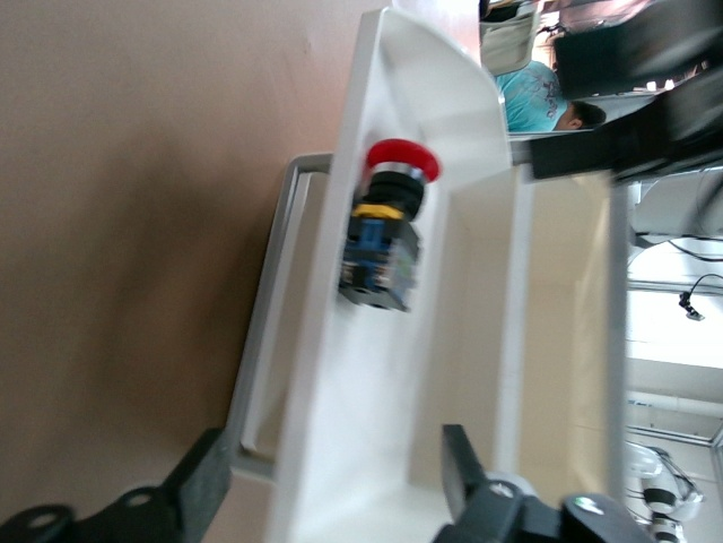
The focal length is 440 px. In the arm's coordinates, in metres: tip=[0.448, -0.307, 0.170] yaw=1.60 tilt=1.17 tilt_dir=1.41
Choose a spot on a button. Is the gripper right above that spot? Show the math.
Button: at (384, 226)
Where the gripper would land: (52, 366)
Offset right in the image ≈ 0.070 m
Offset up in the image ≈ 0.070 m
Image right, in the arm's axes = (cos(yaw), sin(yaw)) = (cos(1.60), sin(1.60)) = (-0.029, 1.000)
Image up, in the arm's axes = (-sin(yaw), cos(yaw)) = (-1.000, -0.029)
Move = offset right · image right + offset up · image up = 0.070 · (-0.029, 1.000) + 0.070 · (-1.000, -0.029) = (-0.072, 0.068) m
Target = tip + move = (0.448, -0.307) + (-0.072, 0.068) = (0.376, -0.239) m
Distance to move = √((-0.072)² + 0.068²) = 0.099 m
Lined up (within 0.02 m)? 0.099 ≥ 0.02, so no
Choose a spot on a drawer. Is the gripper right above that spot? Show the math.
Drawer: at (373, 373)
Where the gripper would land: (52, 366)
Offset right in the image ≈ 0.103 m
Offset up in the image ≈ -0.028 m
Image right, in the arm's axes = (cos(yaw), sin(yaw)) = (cos(1.60), sin(1.60)) = (-0.029, 1.000)
Image up, in the arm's axes = (-sin(yaw), cos(yaw)) = (-1.000, -0.029)
Move = offset right · image right + offset up · image up = 0.103 · (-0.029, 1.000) + (-0.028) · (-1.000, -0.029) = (0.025, 0.104) m
Target = tip + move = (0.448, -0.307) + (0.025, 0.104) = (0.473, -0.203) m
Distance to move = √(0.025² + 0.104²) = 0.107 m
Lined up (within 0.02 m)? 0.107 ≥ 0.02, so no
